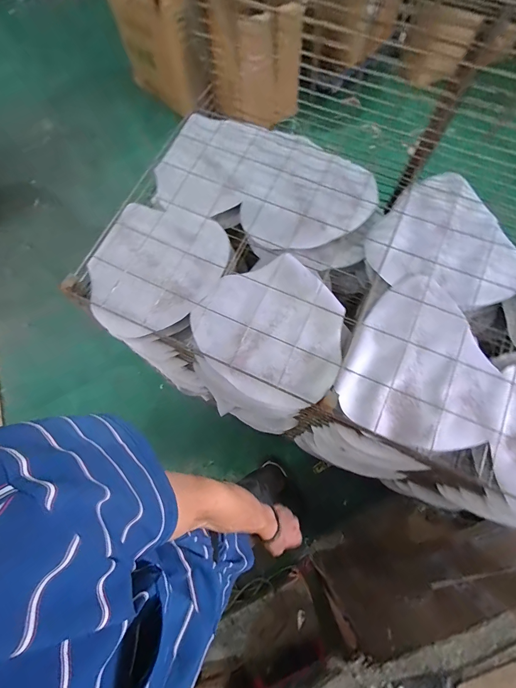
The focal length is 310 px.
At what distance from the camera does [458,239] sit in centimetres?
69.2

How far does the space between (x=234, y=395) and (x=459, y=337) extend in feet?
1.72

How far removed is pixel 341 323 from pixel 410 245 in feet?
0.81

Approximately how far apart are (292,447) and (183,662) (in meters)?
1.00

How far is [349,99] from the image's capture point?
2.448 feet

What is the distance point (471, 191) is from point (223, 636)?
1526 millimetres

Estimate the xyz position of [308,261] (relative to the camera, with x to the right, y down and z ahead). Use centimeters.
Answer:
(11.7, -19.4, 72.4)

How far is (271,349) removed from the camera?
2.109ft

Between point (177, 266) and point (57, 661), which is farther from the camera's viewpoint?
point (177, 266)

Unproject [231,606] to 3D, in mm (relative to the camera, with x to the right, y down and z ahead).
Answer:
(-102, 1000, 1179)

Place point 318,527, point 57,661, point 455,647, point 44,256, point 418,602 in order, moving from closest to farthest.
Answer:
point 57,661
point 455,647
point 418,602
point 318,527
point 44,256

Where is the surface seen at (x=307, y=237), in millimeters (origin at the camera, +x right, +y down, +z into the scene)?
(114, -247, 717)

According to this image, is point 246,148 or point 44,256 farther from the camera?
point 44,256

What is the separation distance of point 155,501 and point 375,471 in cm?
76.4

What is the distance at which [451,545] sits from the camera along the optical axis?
0.89 meters

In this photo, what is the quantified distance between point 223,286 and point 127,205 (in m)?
0.32

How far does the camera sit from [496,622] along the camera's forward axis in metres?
0.62

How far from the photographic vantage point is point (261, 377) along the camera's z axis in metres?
0.63

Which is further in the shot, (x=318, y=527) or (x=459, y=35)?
(x=318, y=527)

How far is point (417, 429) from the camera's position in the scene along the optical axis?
0.58m

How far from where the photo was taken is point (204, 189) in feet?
2.42

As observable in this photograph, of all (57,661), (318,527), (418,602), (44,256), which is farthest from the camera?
(44,256)

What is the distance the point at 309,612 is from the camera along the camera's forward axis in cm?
107.0
